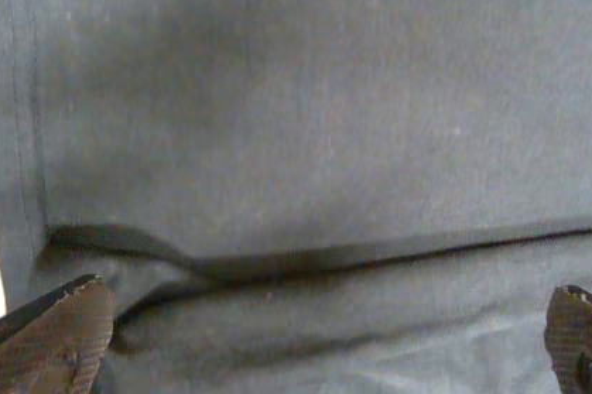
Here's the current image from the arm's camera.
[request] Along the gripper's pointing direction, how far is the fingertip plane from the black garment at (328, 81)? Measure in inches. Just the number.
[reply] 3.9
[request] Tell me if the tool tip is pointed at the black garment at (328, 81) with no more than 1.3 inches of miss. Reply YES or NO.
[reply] YES.
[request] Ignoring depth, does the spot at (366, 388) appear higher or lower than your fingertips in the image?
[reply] Lower.
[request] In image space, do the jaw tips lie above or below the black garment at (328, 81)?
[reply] Below.
